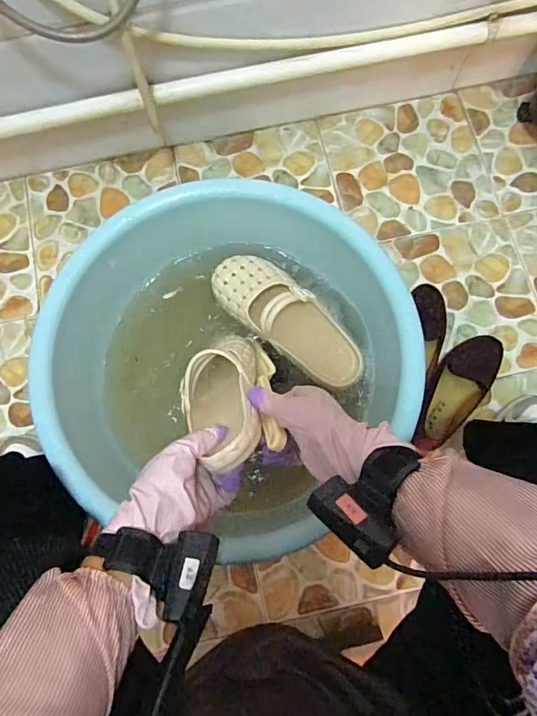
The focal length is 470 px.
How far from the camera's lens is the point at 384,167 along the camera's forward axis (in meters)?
0.931

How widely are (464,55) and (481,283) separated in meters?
0.425

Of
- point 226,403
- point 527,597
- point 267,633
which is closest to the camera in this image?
point 527,597

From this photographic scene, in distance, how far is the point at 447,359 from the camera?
818mm

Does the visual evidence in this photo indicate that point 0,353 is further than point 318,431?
Yes

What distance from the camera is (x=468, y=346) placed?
82.3 centimetres

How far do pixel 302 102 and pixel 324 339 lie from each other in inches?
22.18

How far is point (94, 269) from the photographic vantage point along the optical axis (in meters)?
0.570

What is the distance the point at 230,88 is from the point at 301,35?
14.8 centimetres

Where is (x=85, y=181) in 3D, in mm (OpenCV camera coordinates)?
(-370, -357, 952)

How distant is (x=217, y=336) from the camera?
0.650 meters

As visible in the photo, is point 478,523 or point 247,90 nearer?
point 478,523

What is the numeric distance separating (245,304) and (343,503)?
13.00 inches

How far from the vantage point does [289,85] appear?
0.882 metres

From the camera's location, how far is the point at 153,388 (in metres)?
0.619

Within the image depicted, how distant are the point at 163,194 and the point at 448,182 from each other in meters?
0.596

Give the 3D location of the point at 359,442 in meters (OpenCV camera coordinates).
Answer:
(0.077, 0.072, 0.403)

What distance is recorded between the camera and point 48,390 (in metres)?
0.529

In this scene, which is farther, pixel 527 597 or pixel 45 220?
pixel 45 220

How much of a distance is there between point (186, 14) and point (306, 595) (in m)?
0.907

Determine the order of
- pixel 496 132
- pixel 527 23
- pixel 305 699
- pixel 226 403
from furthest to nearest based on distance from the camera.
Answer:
pixel 496 132 → pixel 527 23 → pixel 226 403 → pixel 305 699

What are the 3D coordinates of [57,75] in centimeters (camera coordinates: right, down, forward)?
(-34.3, -46.0, 76.8)

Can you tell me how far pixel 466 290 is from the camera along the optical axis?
33.98 inches
